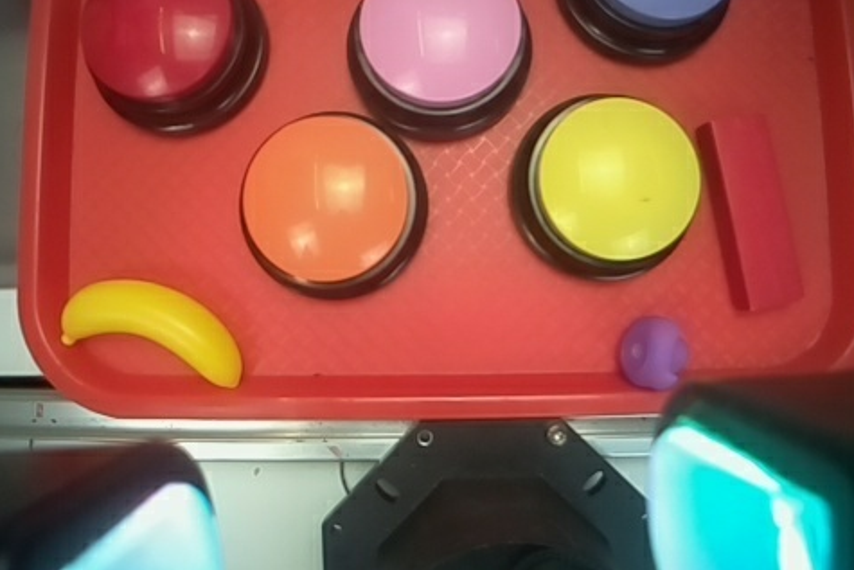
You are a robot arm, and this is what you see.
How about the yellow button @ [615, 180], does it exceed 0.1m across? no
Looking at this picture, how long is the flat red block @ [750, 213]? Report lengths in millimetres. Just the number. 91
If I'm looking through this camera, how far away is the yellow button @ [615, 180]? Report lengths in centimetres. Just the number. 25.0
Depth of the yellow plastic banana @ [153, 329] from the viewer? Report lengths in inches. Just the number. 10.3
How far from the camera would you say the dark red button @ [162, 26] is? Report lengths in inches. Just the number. 10.1
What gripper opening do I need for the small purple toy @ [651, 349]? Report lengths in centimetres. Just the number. 3.0
